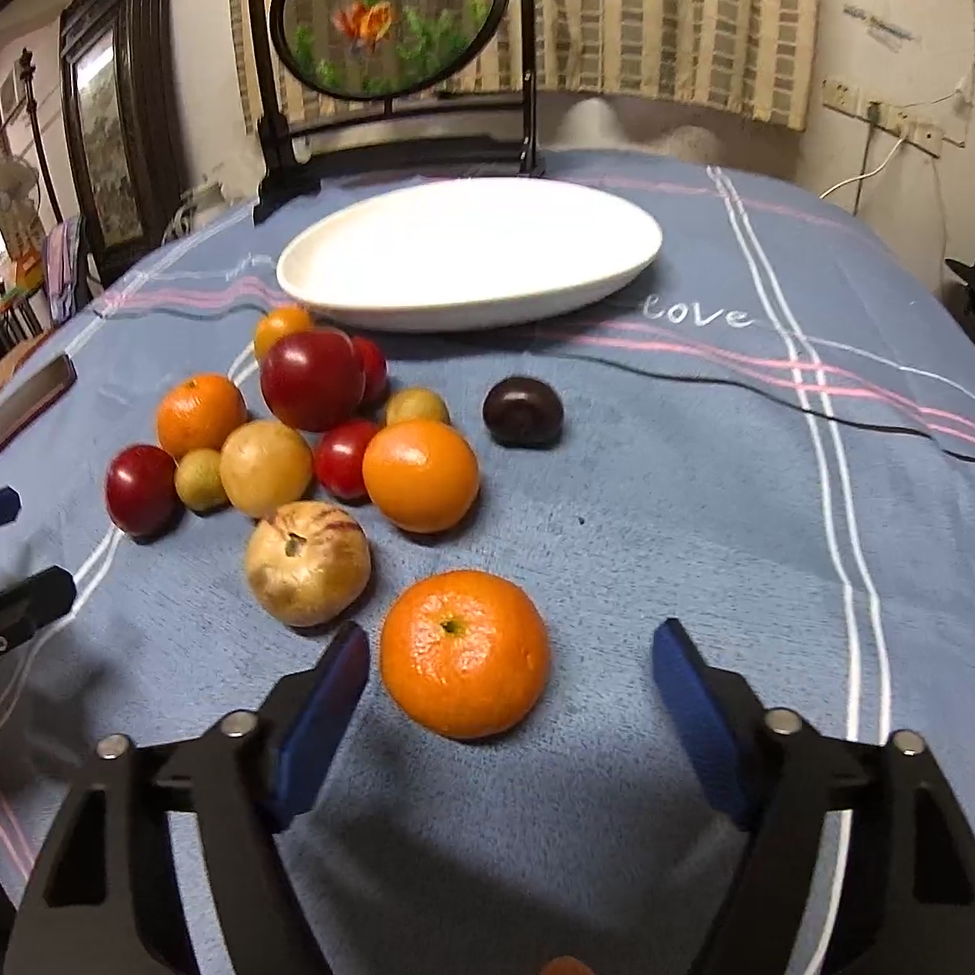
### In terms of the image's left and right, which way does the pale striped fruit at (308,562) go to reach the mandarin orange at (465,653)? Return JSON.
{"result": "right"}

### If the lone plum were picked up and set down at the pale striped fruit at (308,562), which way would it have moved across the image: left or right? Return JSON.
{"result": "left"}

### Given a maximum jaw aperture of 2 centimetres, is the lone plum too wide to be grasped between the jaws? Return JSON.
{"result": true}

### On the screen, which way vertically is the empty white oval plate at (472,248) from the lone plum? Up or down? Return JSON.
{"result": "up"}

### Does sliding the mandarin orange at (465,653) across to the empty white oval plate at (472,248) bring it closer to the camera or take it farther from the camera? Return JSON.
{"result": "farther"}

